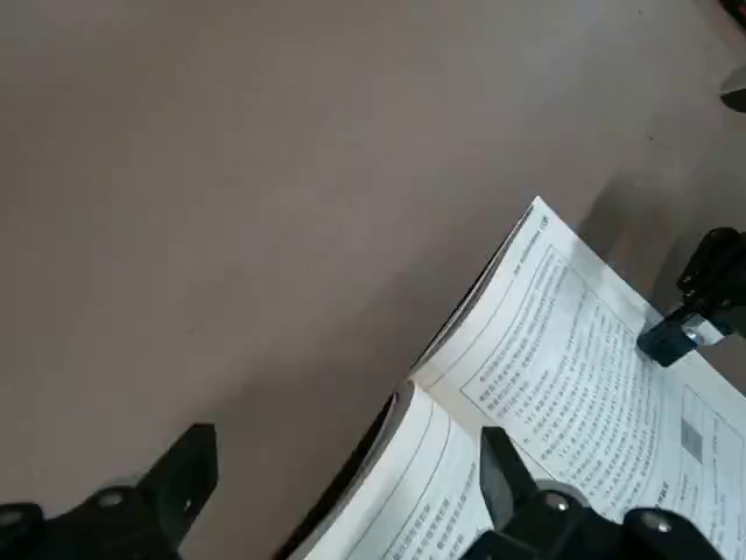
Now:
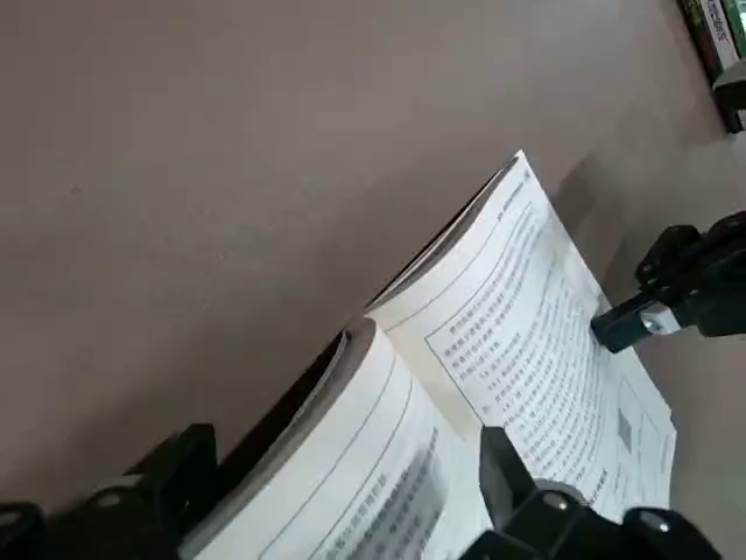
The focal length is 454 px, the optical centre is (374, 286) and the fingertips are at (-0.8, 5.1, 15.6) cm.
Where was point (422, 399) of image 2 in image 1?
[460, 438]
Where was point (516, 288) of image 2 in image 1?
[541, 331]
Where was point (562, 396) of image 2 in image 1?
[604, 418]
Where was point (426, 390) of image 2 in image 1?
[464, 429]
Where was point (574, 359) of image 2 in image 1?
[615, 382]
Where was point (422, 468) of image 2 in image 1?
[462, 496]
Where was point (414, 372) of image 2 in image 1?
[452, 417]
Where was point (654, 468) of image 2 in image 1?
[738, 474]
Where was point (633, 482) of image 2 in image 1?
[707, 491]
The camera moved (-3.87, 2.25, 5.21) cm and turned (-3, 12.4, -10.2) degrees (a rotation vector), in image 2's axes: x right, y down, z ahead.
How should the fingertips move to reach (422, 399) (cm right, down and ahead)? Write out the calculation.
Same point in image 1: (460, 438)
Lens distortion: small
Corrected for the turn = (460, 438) rotated by (3, -12.4, 10.2) degrees = (335, 414)
Parallax in x = 335 - 422 = -87 px
Pixels from centre = 335 - 374 = -39 px
Depth = (focal length * move right - pixels from centre * move ahead) / parallax = (454 * (-3.87) - (-39) * 5.21) / (-87) = (-1756.98 - (-203.19)) / (-87) = -1553.79 / (-87) = 17.9 cm
Right of the camera = (x - centre x) * depth / focal length = (422 - 374) * 17.9 / 454 = 1.9 cm
Down from the camera = (y - centre y) * depth / focal length = (399 - 286) * 17.9 / 454 = 4.5 cm
From the fingertips = (right, down, depth) - fingertips = (1.9, 4.5, 17.9) - (-0.8, 5.1, 15.6) = (2.7, -0.6, 2.3) cm
Between the fingers? no
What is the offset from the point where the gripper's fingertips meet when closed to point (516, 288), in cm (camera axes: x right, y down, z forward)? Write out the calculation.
Same point in image 1: (541, 331)
Lens distortion: small
Corrected for the turn = (541, 331) rotated by (3, -12.4, 10.2) degrees = (428, 324)
Parallax in x = 428 - 516 = -88 px
Pixels from centre = 428 - 374 = 54 px
Depth = (focal length * move right - pixels from centre * move ahead) / parallax = (454 * (-3.87) - 54 * 5.21) / (-88) = (-1756.98 - 281.34) / (-88) = -2038.32 / (-88) = 23.2 cm
Right of the camera = (x - centre x) * depth / focal length = (516 - 374) * 23.2 / 454 = 7.3 cm
Down from the camera = (y - centre y) * depth / focal length = (288 - 286) * 23.2 / 454 = 0.1 cm
From the fingertips = (right, down, depth) - fingertips = (7.3, 0.1, 23.2) - (-0.8, 5.1, 15.6) = (8.1, -5.0, 7.6) cm
Between the fingers? no
